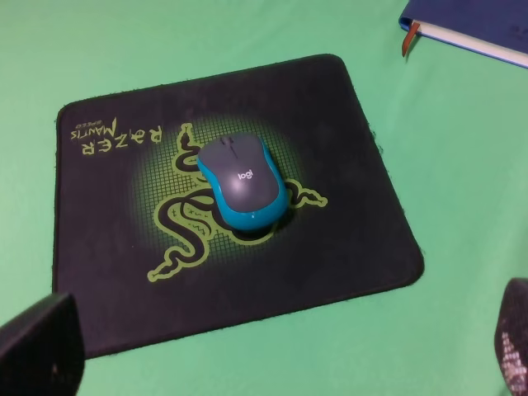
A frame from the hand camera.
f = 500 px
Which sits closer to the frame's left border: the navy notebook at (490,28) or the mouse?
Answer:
the mouse
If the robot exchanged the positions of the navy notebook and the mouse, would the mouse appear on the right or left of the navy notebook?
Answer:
right
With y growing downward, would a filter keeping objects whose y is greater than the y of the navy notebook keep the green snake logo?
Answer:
yes
